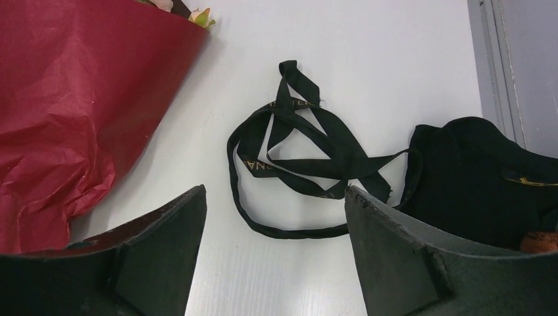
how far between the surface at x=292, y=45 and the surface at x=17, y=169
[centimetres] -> 32.2 centimetres
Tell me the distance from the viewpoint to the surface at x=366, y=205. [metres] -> 0.113 metres
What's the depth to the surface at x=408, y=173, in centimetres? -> 30.6 centimetres
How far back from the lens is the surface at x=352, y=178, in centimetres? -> 30.6 centimetres
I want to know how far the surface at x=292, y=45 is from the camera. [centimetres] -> 36.9 centimetres
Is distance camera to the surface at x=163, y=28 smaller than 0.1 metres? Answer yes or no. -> no
